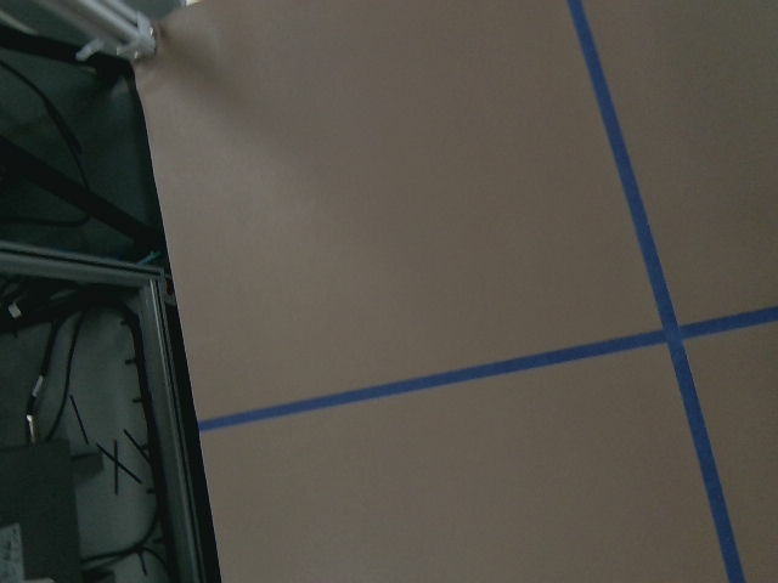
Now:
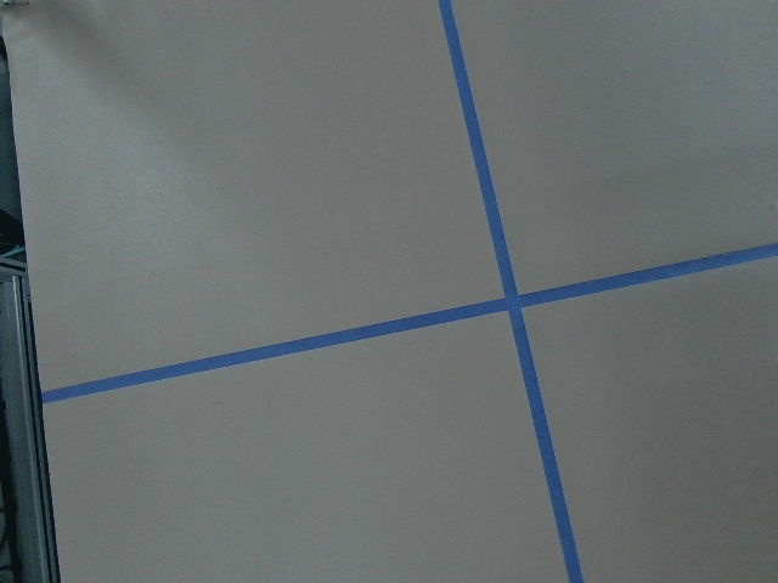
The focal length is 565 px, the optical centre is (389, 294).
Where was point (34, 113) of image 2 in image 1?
[172, 157]
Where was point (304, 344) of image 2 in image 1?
[445, 378]
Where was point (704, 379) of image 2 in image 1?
out of view
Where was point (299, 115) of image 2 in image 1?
[427, 141]
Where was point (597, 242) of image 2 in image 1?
[771, 263]
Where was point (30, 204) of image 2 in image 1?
[176, 245]
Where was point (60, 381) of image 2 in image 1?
[213, 412]
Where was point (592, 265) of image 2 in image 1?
[766, 289]
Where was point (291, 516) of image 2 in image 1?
[440, 551]
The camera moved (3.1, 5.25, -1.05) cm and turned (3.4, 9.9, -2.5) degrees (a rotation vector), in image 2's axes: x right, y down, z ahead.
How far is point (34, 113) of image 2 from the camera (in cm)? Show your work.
In image 1: (172, 157)
Lens distortion: small
Without the rotation = (172, 157) rotated by (-3.4, -9.9, 2.5) degrees = (61, 170)
Shift in y = 170 - 113 = 57 px
Pixels from centre = 170 - 294 = -124 px
Depth = (focal length * move down - pixels from centre * move ahead) / shift = (565 * 5.25 - (-124) * (-1.05)) / 57 = (2966.25 - 130.2) / 57 = 2836.05 / 57 = 49.8 cm
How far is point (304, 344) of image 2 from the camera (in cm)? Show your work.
In image 1: (445, 378)
Lens distortion: small
Without the rotation = (445, 378) rotated by (-3.4, -9.9, 2.5) degrees = (343, 413)
Shift in y = 413 - 344 = 69 px
Pixels from centre = 413 - 294 = 119 px
Depth = (focal length * move down - pixels from centre * move ahead) / shift = (565 * 5.25 - 119 * (-1.05)) / 69 = (2966.25 - (-124.95)) / 69 = 3091.2 / 69 = 44.8 cm
